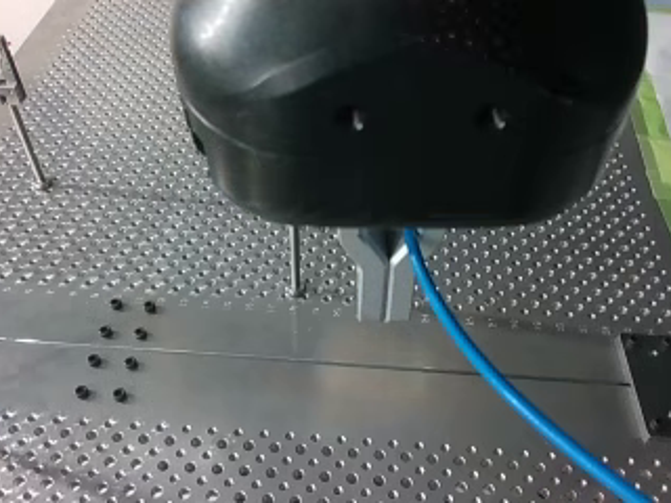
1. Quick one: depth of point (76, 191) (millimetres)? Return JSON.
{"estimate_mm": 673}
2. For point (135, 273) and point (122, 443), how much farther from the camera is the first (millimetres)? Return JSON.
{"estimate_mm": 117}
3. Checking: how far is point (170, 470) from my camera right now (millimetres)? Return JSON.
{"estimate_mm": 468}
